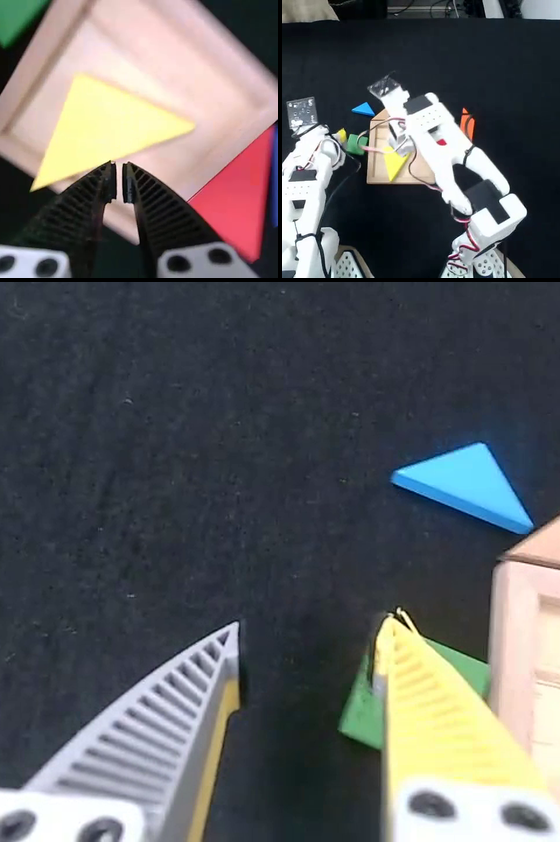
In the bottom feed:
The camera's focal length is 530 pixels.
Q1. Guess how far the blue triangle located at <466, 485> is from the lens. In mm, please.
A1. 173 millimetres

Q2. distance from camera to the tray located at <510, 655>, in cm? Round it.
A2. 16 centimetres

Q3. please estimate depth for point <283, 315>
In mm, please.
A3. 195 millimetres

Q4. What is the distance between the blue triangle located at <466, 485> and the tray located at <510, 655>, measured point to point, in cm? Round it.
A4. 5 centimetres

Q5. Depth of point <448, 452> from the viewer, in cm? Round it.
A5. 18 centimetres

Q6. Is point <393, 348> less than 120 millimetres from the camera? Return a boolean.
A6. False

